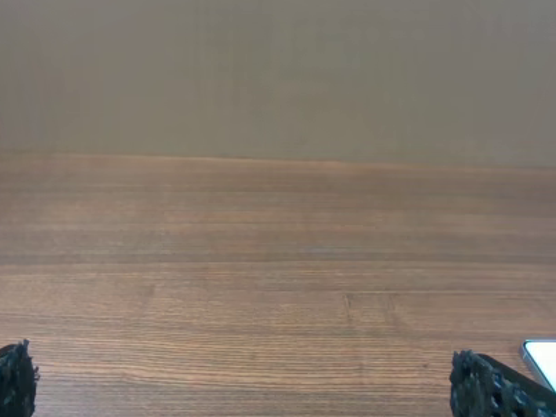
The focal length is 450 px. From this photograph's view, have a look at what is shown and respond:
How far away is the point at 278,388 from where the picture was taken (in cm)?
29.5

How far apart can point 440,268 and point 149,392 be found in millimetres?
281

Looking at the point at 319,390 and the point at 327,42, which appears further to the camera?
the point at 327,42

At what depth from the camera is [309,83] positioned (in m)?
0.582

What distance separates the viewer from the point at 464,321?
36.4cm

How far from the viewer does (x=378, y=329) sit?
350 millimetres

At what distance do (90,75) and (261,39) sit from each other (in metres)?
0.225

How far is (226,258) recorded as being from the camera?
42.0 cm

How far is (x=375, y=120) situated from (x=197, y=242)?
31.0 centimetres

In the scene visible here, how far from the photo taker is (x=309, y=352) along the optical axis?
32.5 cm

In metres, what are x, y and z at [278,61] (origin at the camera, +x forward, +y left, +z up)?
(0.567, 0.001, 0.185)

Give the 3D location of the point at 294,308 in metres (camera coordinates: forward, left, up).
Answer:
(0.364, -0.013, -0.081)

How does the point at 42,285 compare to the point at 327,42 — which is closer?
the point at 42,285

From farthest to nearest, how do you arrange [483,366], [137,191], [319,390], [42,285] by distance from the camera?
1. [137,191]
2. [42,285]
3. [319,390]
4. [483,366]

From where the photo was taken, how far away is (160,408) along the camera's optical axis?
27.7cm

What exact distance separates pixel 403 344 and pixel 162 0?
1.504 feet

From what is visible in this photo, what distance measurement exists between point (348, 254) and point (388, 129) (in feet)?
0.819

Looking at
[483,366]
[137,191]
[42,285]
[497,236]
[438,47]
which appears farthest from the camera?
[438,47]

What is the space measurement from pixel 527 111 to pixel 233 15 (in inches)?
15.95

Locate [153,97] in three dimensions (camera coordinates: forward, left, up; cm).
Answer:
(58.2, 16.4, 14.6)

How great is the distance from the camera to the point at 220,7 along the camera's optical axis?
0.532 meters

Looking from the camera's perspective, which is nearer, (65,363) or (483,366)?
(483,366)

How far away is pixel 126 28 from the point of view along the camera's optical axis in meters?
0.539
